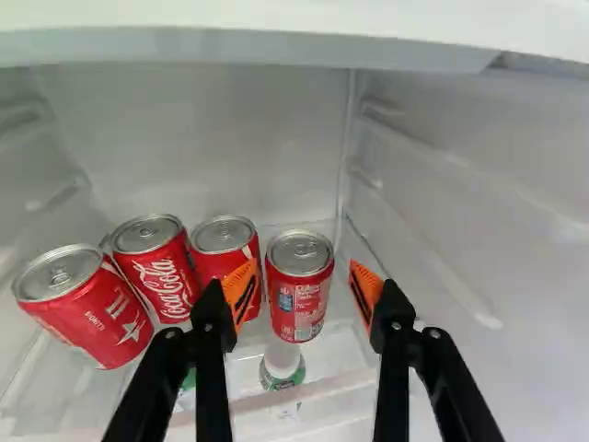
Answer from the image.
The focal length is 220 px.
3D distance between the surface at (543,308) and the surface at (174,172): 15.8 in.
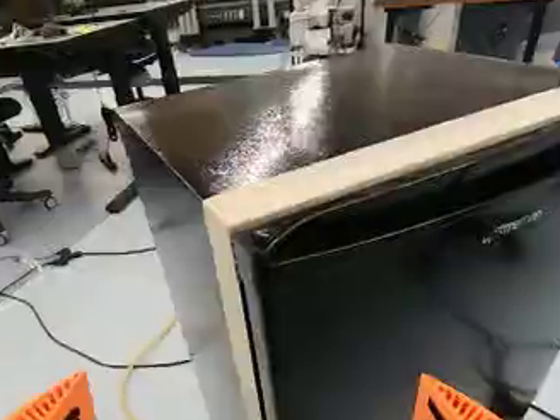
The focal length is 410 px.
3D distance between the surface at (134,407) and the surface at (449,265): 39.5 in.
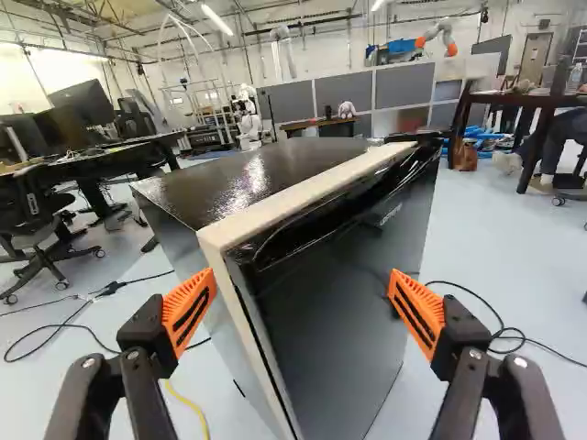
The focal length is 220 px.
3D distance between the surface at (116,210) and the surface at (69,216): 18.2 in.
